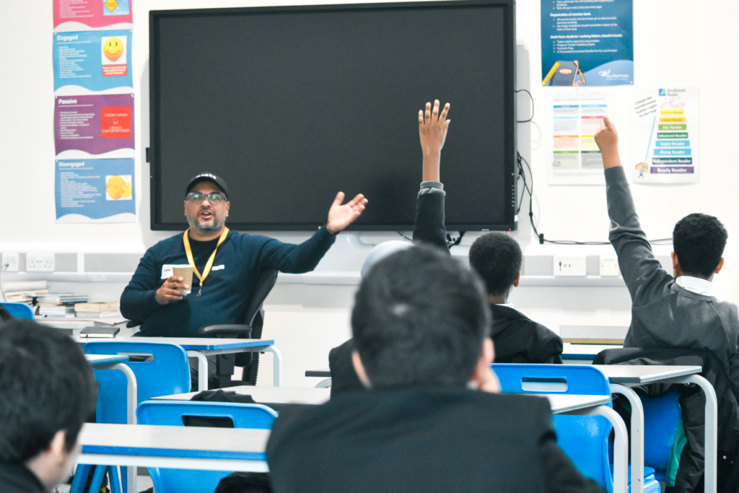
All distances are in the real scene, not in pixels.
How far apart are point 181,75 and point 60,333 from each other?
7.60m

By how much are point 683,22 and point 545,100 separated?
0.91 m

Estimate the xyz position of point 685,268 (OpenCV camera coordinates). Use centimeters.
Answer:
(110, 8, 529)

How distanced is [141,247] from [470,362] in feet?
27.4

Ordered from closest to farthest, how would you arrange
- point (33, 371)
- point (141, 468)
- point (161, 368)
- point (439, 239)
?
1. point (33, 371)
2. point (439, 239)
3. point (161, 368)
4. point (141, 468)

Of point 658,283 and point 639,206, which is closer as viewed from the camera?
point 658,283

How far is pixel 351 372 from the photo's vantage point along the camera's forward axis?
347 centimetres

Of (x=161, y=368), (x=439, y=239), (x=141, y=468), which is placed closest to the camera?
(x=439, y=239)

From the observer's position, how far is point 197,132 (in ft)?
31.3

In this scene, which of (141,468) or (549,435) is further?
(141,468)

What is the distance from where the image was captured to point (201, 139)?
9.54 metres

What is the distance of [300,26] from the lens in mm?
9281

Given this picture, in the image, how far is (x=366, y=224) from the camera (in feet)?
29.9

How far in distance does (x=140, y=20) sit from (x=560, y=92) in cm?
284

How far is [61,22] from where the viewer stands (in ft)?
33.1

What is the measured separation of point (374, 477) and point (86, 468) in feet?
13.0

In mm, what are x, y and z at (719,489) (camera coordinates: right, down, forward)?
(1143, 795, 4961)

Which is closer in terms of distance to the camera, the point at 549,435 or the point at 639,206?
the point at 549,435

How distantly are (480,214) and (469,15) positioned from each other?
1166 millimetres

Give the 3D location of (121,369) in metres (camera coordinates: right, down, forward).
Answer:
(-0.87, 0.43, 5.35)

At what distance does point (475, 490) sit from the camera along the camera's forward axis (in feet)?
5.22

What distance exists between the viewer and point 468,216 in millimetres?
8930

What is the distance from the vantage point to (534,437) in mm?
1562
